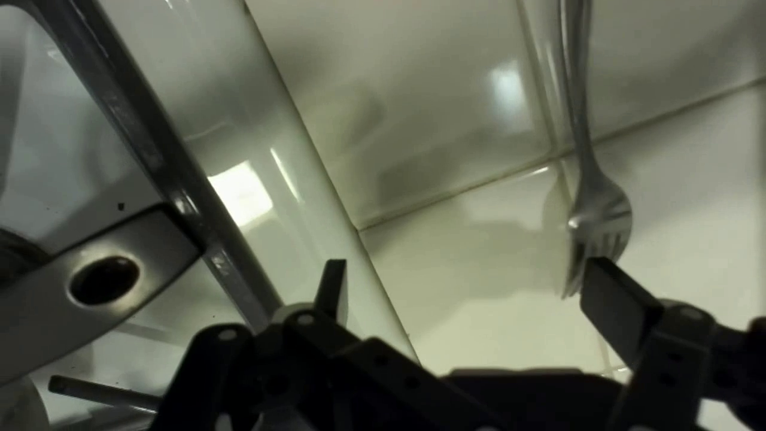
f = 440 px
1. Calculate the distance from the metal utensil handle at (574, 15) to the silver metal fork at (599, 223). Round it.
0.08 m
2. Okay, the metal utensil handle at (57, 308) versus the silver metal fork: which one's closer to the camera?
the metal utensil handle
